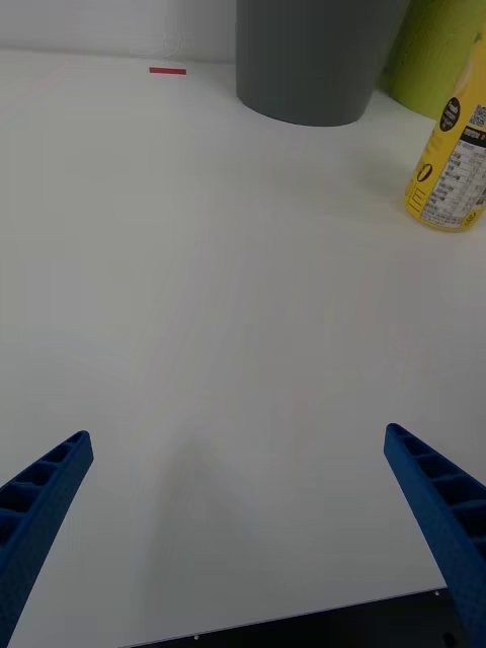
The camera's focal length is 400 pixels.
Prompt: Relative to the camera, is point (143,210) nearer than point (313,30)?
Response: Yes

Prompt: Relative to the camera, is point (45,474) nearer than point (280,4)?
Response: Yes

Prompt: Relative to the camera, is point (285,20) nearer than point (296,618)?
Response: No

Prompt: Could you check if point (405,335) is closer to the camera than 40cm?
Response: Yes

